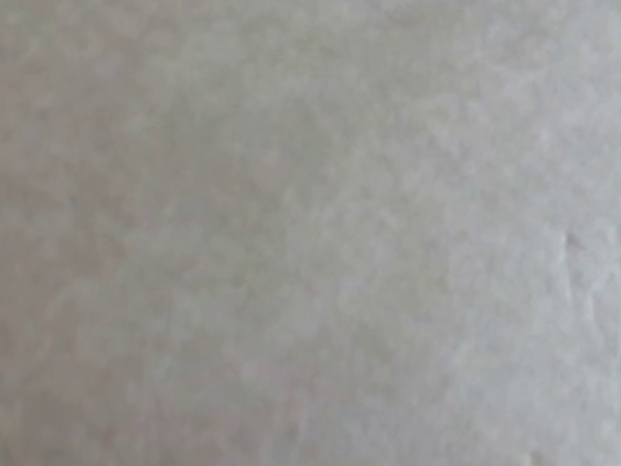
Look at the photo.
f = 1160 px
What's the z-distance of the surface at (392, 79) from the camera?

6.4 inches

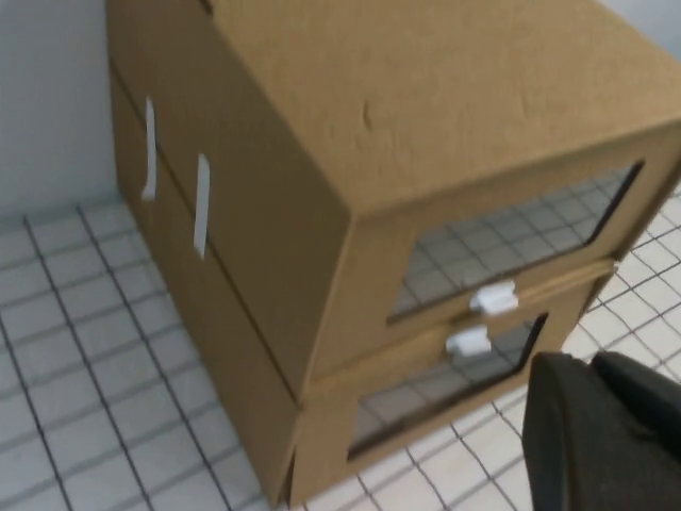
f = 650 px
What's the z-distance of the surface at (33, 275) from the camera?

22.0 inches

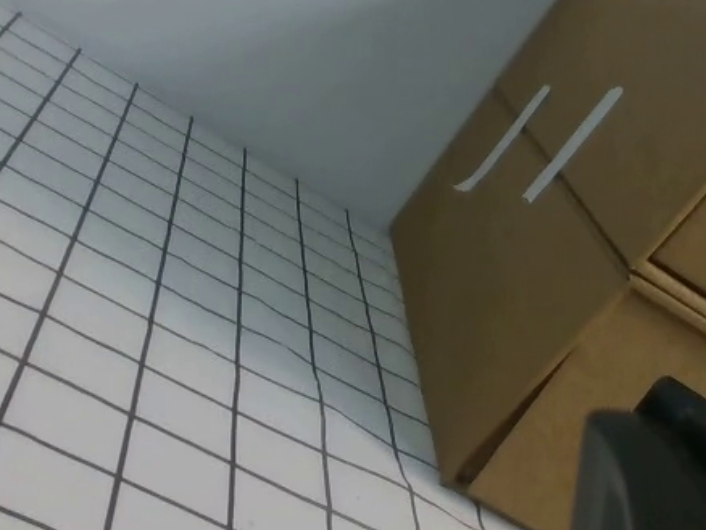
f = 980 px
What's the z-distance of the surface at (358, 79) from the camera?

28.2 inches

